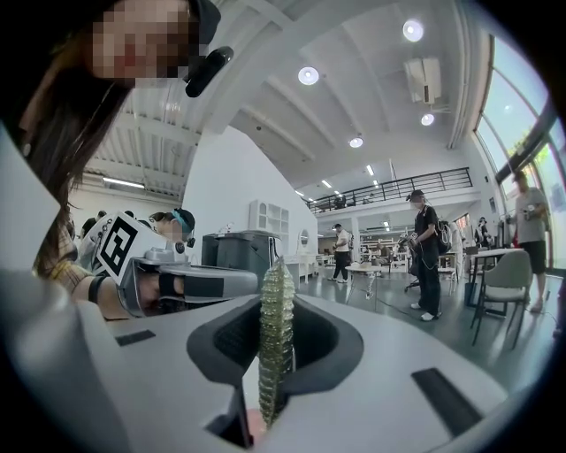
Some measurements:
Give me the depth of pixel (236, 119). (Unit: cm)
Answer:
about 383.1 cm
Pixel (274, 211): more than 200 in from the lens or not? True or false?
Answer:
false
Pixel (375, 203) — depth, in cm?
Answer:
about 455.1 cm
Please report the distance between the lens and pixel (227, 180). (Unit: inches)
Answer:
about 88.0 in
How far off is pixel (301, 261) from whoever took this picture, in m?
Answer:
about 3.076 m
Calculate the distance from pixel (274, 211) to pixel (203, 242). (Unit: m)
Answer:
about 1.677 m
